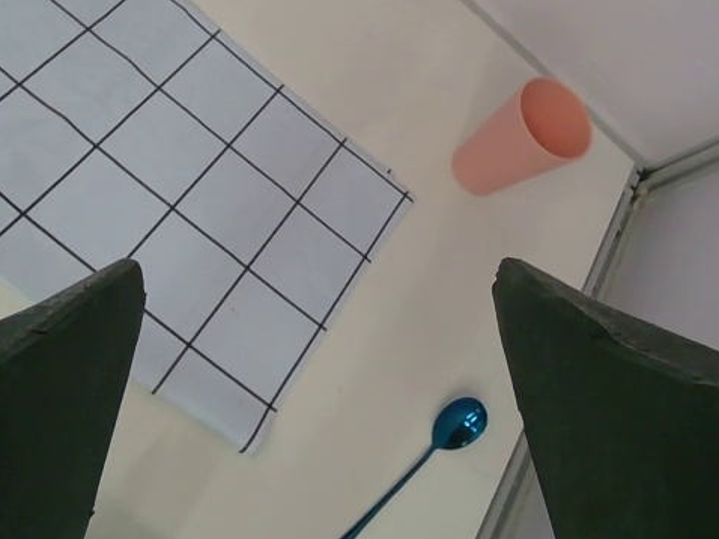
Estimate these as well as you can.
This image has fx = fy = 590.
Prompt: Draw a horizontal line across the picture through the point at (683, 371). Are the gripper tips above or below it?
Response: The gripper tips appear above the point at (683, 371) in the picture.

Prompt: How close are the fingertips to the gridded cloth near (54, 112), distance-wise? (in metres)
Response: approx 0.424 m

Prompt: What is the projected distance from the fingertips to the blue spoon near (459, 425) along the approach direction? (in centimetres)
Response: 9.0 cm in the pointing direction.

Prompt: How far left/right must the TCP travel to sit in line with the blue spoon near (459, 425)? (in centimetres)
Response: From here, 12.2 cm right.

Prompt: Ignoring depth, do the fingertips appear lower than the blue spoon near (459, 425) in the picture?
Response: No.

